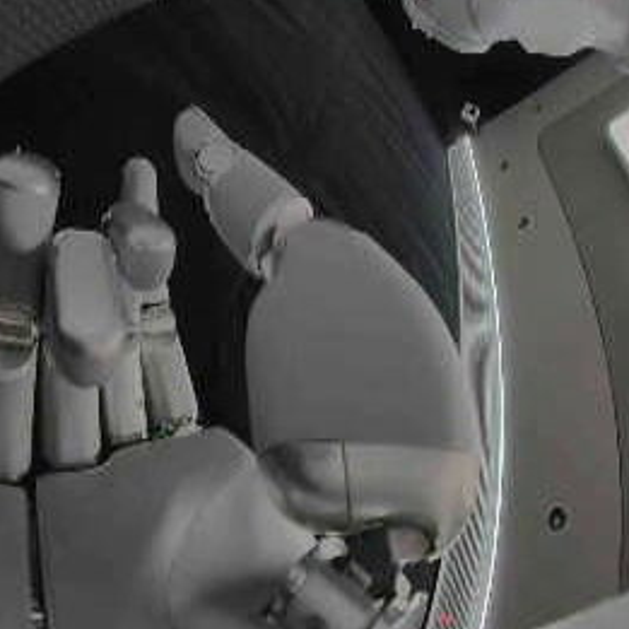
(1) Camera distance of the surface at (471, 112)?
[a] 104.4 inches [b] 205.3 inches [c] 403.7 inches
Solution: [a] 104.4 inches
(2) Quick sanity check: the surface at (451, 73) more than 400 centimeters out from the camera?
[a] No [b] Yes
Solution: [a] No
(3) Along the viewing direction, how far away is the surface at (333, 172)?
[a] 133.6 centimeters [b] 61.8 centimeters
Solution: [a] 133.6 centimeters
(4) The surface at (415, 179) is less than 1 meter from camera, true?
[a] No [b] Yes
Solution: [a] No
